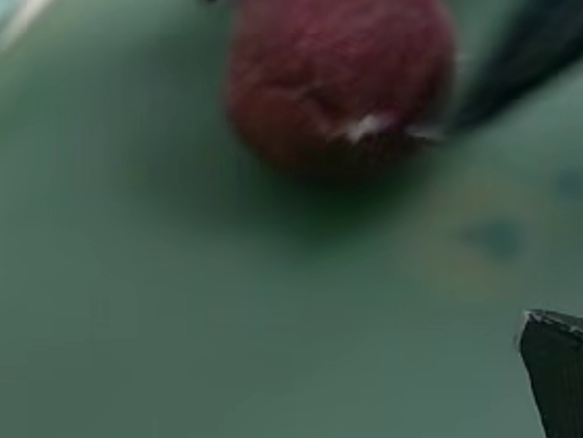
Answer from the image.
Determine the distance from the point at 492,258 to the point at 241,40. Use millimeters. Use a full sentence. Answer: The actual distance between the point at 492,258 and the point at 241,40 is close to 79 mm.
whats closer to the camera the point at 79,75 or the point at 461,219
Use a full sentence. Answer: The nearer to the camera, of the point at 79,75 and the point at 461,219, is the point at 461,219.
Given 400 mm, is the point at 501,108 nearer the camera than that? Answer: Yep.
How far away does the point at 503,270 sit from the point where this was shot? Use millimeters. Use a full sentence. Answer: The z-distance from the camera to the point at 503,270 is 202 mm.
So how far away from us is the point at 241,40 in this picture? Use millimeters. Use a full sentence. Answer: The distance from the camera to the point at 241,40 is 195 mm.
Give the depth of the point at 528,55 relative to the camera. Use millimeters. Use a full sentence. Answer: The point at 528,55 lies at roughly 171 mm from the camera.
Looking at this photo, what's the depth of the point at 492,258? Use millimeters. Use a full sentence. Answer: From where the picture was taken, the point at 492,258 is about 205 mm away.
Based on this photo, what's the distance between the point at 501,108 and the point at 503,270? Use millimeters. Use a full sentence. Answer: The point at 501,108 and the point at 503,270 sit about 45 mm from each other.
